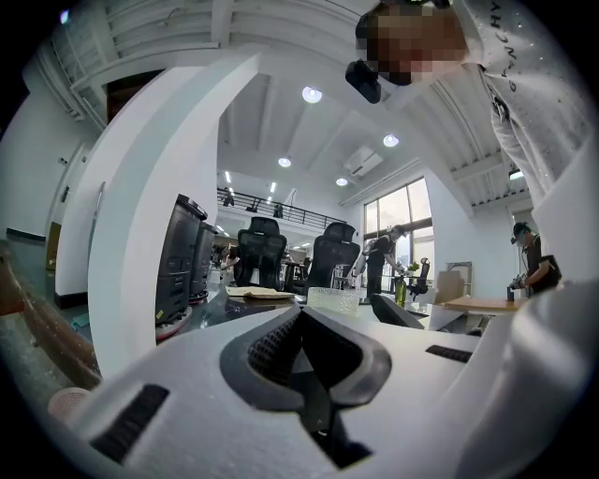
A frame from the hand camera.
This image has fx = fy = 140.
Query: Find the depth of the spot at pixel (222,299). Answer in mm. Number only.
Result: 359
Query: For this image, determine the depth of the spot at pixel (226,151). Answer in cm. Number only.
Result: 520.8
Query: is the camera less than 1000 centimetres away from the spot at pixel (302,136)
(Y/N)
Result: Y
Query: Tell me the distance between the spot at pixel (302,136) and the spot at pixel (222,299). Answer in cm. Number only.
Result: 611.0
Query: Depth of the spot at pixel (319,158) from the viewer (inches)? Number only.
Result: 217.3
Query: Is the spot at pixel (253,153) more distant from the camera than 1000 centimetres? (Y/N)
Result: N
